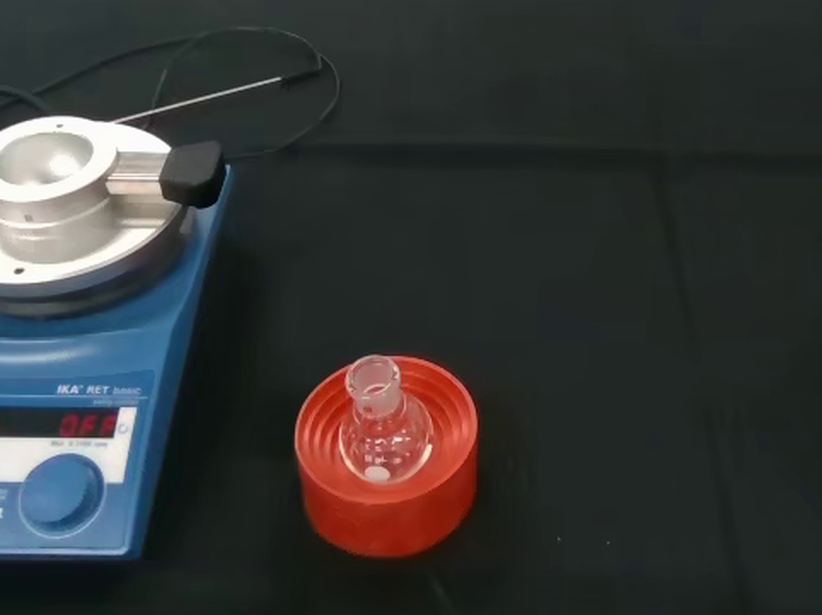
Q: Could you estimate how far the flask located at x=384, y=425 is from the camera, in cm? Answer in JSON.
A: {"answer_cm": 52.9}
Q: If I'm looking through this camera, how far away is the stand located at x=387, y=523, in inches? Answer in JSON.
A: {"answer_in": 20.6}
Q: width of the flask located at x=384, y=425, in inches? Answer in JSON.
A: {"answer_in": 1.8}
